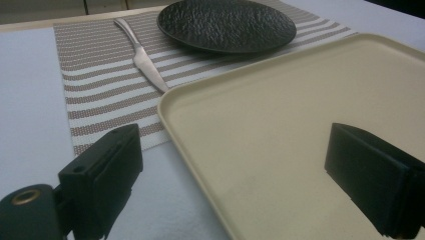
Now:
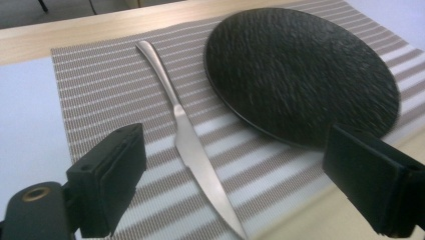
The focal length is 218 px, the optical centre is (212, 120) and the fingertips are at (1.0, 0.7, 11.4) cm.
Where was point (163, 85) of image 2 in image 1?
[129, 37]
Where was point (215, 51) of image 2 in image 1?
[166, 16]
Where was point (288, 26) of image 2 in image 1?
[217, 1]
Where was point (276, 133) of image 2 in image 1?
[209, 47]
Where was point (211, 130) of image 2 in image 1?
[160, 56]
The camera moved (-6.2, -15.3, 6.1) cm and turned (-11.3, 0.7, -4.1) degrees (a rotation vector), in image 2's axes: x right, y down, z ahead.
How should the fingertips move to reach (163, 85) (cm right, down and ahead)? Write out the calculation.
Match in image 1: (129, 37)
Lens distortion: small
Without the rotation = (129, 37) rotated by (11.3, -0.7, 4.1) degrees = (125, -24)
Disparity in y = -24 - 85 = -109 px
Pixels from centre = -24 - 120 = -144 px
Depth = (focal length * move down - pixels from centre * move ahead) / disparity = (218 * (-15.3) - (-144) * 6.1) / (-109) = (-3335.4 - (-878.4)) / (-109) = -2457 / (-109) = 22.5 cm
Right of the camera = (x - centre x) * depth / focal length = (163 - 212) * 22.5 / 218 = -5.1 cm
Down from the camera = (y - centre y) * depth / focal length = (85 - 120) * 22.5 / 218 = -3.6 cm
From the fingertips = (right, down, depth) - fingertips = (-5.1, -3.6, 22.5) - (1.0, 0.7, 11.4) = (-6.1, -4.3, 11.1) cm
Between the fingers? no
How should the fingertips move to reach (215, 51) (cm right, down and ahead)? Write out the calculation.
Match in image 1: (166, 16)
Lens distortion: small
Without the rotation = (166, 16) rotated by (11.3, -0.7, 4.1) degrees = (167, -47)
Disparity in y = -47 - 51 = -98 px
Pixels from centre = -47 - 120 = -167 px
Depth = (focal length * move down - pixels from centre * move ahead) / disparity = (218 * (-15.3) - (-167) * 6.1) / (-98) = (-3335.4 - (-1018.7)) / (-98) = -2316.7 / (-98) = 23.6 cm
Right of the camera = (x - centre x) * depth / focal length = (215 - 212) * 23.6 / 218 = 0.3 cm
Down from the camera = (y - centre y) * depth / focal length = (51 - 120) * 23.6 / 218 = -7.5 cm
From the fingertips = (right, down, depth) - fingertips = (0.3, -7.5, 23.6) - (1.0, 0.7, 11.4) = (-0.7, -8.2, 12.2) cm
Between the fingers? no
